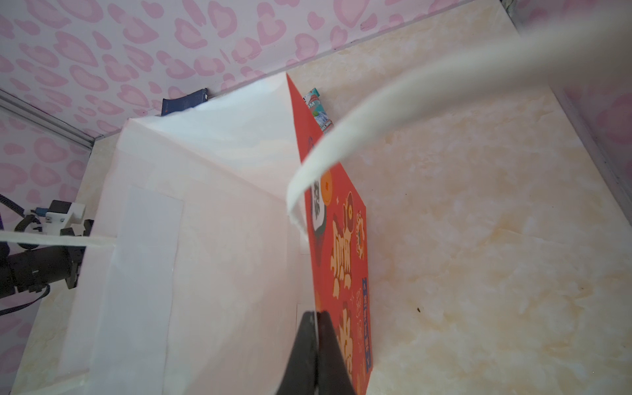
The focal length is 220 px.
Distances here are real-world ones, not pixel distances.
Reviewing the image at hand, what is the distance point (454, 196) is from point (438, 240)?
2.64 inches

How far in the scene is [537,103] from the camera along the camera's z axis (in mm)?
336

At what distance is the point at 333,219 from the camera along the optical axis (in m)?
0.14

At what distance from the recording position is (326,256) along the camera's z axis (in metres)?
0.12

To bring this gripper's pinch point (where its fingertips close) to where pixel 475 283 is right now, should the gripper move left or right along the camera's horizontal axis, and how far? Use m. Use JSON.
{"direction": "right", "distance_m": 0.212}

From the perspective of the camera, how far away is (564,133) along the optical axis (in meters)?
0.31

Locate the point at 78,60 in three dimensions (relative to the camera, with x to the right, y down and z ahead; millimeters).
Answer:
(-552, -301, 518)

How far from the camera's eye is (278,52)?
0.53 meters

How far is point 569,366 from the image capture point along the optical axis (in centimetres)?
24.0

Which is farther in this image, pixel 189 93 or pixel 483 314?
pixel 189 93

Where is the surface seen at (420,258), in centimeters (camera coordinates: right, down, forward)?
(15.2, 8.2, 31.7)

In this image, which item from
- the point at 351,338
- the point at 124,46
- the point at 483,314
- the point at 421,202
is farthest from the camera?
the point at 124,46

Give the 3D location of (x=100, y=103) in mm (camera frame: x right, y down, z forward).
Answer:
(-605, -251, 627)

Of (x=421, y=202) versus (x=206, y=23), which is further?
(x=206, y=23)

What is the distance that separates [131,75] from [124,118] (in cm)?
17.9

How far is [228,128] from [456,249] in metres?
0.32

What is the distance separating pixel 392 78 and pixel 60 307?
875mm

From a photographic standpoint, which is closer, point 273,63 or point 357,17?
point 357,17

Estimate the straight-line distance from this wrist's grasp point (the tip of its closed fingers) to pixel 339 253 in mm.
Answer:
64

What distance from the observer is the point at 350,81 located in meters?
0.46

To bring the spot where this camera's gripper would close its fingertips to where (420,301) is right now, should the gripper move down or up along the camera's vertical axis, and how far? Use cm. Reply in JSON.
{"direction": "down", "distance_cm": 8.2}

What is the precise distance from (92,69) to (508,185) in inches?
35.02

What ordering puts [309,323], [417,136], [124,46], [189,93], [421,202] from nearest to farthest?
[309,323], [421,202], [417,136], [124,46], [189,93]

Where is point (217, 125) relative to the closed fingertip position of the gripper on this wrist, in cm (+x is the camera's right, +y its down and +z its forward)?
(-6.5, -9.7, 5.8)

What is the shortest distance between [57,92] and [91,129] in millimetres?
138

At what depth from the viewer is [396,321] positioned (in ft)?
0.99

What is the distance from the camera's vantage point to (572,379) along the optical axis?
0.24m
